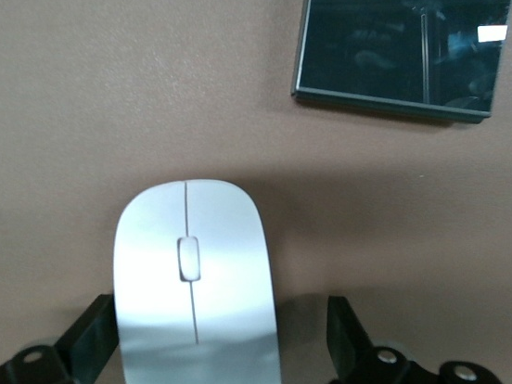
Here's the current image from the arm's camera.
For this image, determine the depth of the mouse located at (197, 313). (Unit: centimeters) Tell me briefly. Answer: Somewhere near 12.2 centimetres.
How far must the arm move sideways so the gripper is aligned with the mouse located at (197, 313)? (Unit: centimeters) Tell me briefly. Answer: It comes to 0.6 centimetres left.
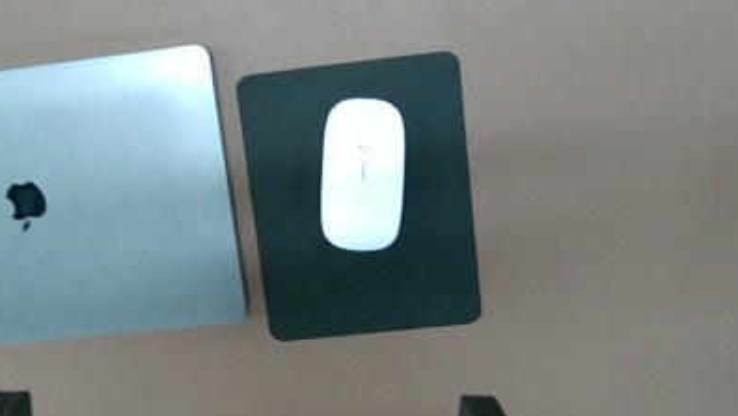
For this image, determine the depth of the silver laptop located at (45, 200). (Unit: centimeters) Tell me briefly. Answer: Somewhere near 55.0 centimetres.
How far must the arm move sideways so the gripper is aligned with the silver laptop located at (45, 200)? (Unit: centimeters) Tell me briefly. Answer: It comes to 17.9 centimetres left.
